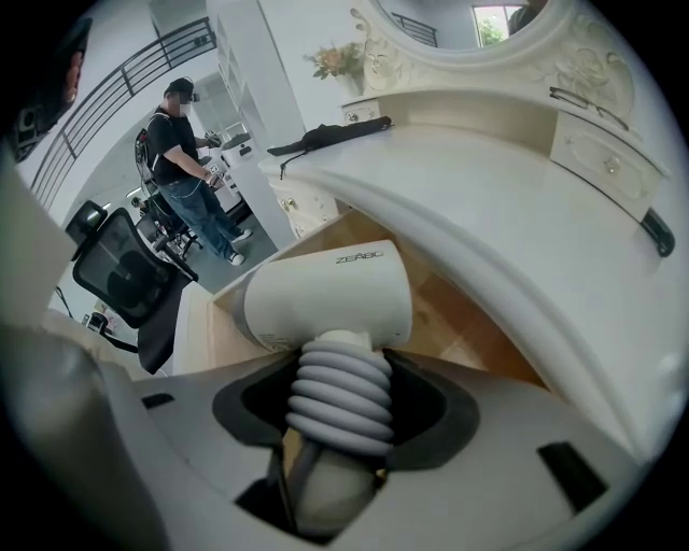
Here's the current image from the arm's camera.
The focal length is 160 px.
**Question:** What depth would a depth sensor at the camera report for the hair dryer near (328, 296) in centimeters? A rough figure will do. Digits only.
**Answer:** 8

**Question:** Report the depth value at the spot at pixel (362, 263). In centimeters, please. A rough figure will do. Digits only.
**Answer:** 8

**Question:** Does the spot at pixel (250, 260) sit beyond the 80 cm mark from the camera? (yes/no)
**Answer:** Yes

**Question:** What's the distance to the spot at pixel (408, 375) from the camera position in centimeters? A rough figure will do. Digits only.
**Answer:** 6

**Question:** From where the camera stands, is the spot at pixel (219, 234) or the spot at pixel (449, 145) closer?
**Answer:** spot at pixel (449, 145)

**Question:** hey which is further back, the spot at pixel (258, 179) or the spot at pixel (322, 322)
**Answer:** spot at pixel (258, 179)

